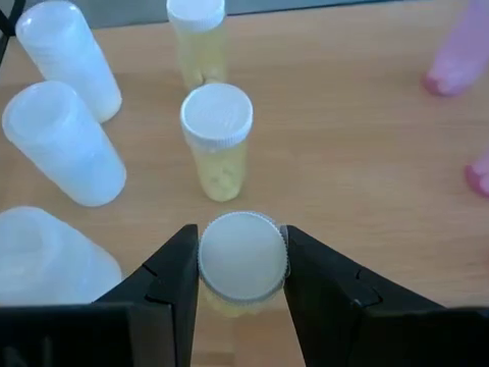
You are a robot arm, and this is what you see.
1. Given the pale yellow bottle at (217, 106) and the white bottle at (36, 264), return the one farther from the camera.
The pale yellow bottle
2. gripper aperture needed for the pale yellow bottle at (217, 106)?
2.2 centimeters
